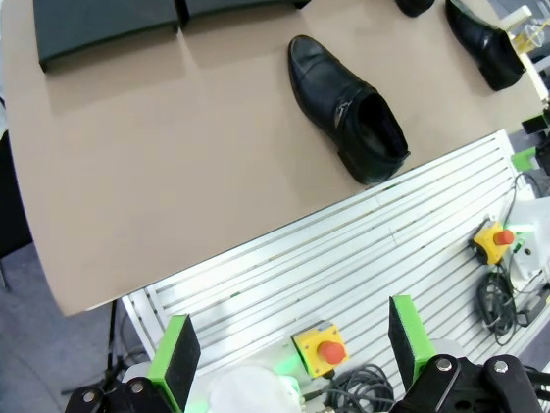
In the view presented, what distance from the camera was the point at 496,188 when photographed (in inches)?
32.67

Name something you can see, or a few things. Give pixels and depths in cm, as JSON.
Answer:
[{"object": "shoe", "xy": [349, 109], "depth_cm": 48.2}, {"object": "platforms", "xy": [104, 5], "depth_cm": 41.4}]

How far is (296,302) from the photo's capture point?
64.0 cm

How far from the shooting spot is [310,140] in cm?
55.0

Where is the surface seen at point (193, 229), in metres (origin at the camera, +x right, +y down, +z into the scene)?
(-0.112, 0.031, 0.480)

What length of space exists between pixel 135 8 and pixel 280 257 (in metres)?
0.48

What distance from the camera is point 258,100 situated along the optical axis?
0.54 metres

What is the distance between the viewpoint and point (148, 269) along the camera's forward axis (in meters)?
0.46

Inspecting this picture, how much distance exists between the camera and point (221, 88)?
523 mm

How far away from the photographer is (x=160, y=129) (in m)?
0.49

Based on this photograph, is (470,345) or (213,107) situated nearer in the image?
(213,107)

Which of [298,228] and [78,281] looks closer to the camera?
[78,281]

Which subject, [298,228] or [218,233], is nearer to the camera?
[218,233]

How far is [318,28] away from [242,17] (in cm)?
14.0

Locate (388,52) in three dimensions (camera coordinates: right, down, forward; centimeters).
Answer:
(22.1, -30.3, 62.9)

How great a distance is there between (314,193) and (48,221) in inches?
15.44

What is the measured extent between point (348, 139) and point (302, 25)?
253 millimetres

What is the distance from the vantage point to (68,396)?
1.09 meters
